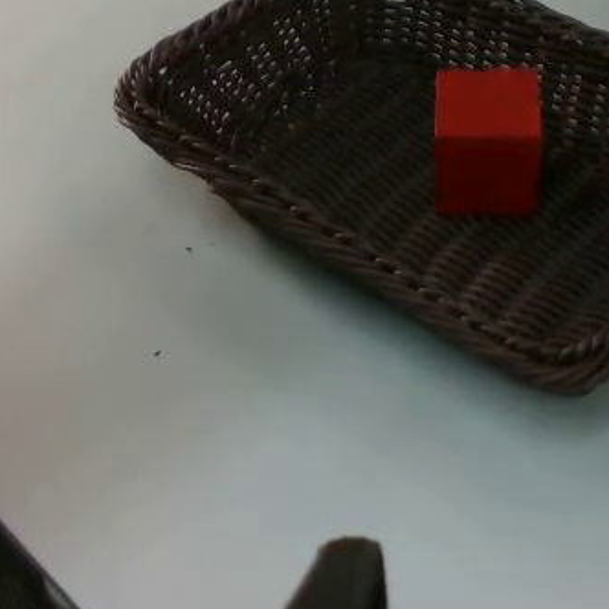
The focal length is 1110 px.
the red cube breadth (centimeters)	4.8
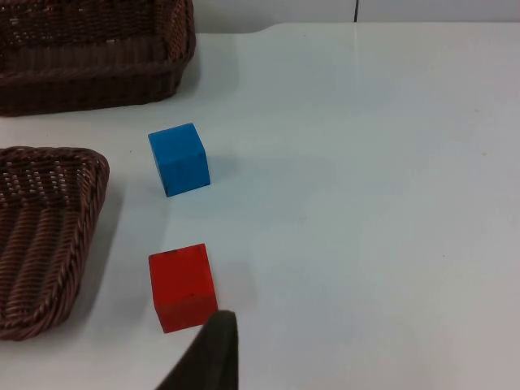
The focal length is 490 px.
the blue cube breadth (centimeters)	4.8
